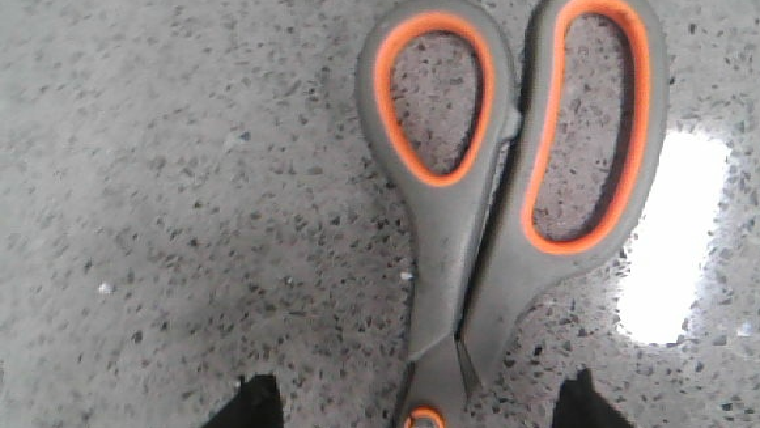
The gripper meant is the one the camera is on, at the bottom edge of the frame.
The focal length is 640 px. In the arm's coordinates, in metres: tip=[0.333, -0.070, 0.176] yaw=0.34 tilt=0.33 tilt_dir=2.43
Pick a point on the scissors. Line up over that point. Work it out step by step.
Scissors: pixel (484, 263)
Spot straight below the gripper: (447, 354)
Gap right in the image ≈ 0.008 m
Gap up in the image ≈ 0.024 m
Image right, in the arm's axes = (cos(yaw), sin(yaw)) = (cos(0.34), sin(0.34)) = (0.943, 0.333)
Image up, in the arm's axes = (-sin(yaw), cos(yaw)) = (-0.333, 0.943)
Move = gap right × image right + gap up × image up = 0.008 × (0.943, 0.333) + 0.024 × (-0.333, 0.943) = (0.000, 0.025) m
Goal = tip + move = (0.333, -0.070) + (0.000, 0.025) = (0.333, -0.045) m
Distance to move = √(0.000² + 0.025²) = 0.025 m
Lined up before the move (within 0.02 m)? 0.025 ≥ 0.02, so no
